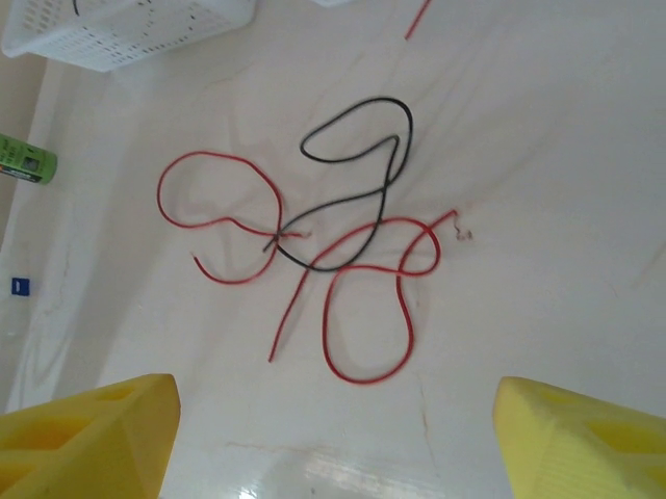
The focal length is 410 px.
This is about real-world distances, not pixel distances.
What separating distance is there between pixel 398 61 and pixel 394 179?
0.10 metres

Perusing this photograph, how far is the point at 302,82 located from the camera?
0.37 m

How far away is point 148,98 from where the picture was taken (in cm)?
49.5

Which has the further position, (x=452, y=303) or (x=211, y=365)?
(x=211, y=365)

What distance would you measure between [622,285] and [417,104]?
0.18 metres

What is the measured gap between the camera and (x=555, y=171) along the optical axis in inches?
9.85

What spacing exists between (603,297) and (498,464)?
11.2cm

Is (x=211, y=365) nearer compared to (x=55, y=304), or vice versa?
(x=211, y=365)

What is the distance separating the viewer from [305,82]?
369 millimetres

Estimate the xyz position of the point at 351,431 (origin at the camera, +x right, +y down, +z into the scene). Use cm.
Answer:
(1.4, 12.7, 28.4)

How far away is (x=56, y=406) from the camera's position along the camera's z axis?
0.243 feet

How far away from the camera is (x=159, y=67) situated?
1.627 feet

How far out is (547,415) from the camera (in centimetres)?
7.3

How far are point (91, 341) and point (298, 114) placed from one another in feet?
1.12

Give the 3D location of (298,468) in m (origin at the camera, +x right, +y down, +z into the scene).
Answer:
(-0.024, 0.161, 0.299)

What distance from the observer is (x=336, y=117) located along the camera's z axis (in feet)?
1.13

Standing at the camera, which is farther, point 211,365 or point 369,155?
point 211,365

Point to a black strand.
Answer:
(366,135)
